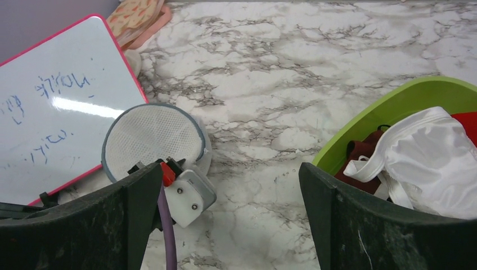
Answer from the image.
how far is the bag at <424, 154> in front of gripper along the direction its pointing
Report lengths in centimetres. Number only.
10.3
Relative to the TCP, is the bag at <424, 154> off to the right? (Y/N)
Y
